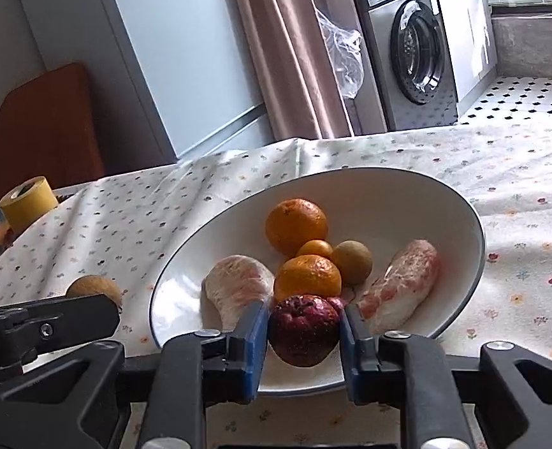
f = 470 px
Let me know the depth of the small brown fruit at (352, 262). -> 0.287 meters
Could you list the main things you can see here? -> I can see a black gripper, a white bowl of fruit-like items in orange, brown, pink and dark red, a speckled tablecloth, a yellow roll of tape, a brown chair back, a curtain, a clear plastic bag and a washing machine.
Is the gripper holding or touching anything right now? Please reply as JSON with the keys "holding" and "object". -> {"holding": true, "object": "dark red round fruit-like item"}
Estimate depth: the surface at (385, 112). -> 1.675 meters
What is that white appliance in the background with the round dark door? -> It looks like a front-loading washing machine.
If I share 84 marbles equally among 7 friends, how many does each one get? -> Each friend gets 12 marbles.
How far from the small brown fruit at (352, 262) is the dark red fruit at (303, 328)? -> 0.166 meters
